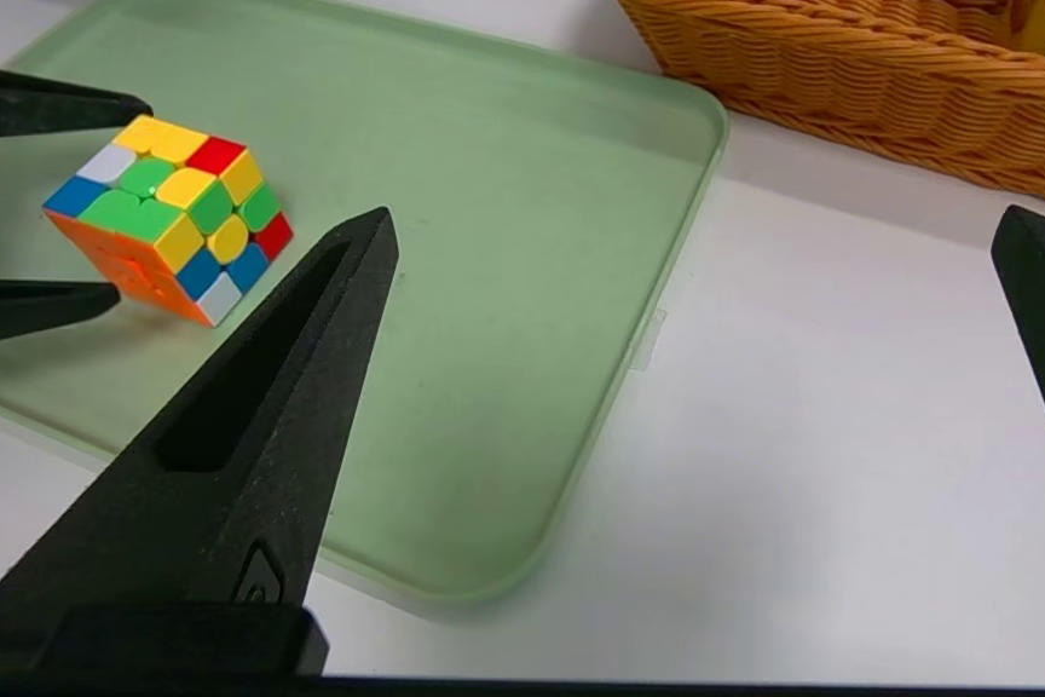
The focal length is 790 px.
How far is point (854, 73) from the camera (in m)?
0.336
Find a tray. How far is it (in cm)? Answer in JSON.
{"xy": [535, 154], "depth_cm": 39.4}
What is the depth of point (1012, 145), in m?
0.338
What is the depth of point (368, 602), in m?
0.261
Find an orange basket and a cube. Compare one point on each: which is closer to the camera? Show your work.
Orange basket: pixel (862, 63), depth: about 32.5 cm
Cube: pixel (163, 208), depth: about 29.3 cm
Depths: 29.3 < 32.5
Closer: cube
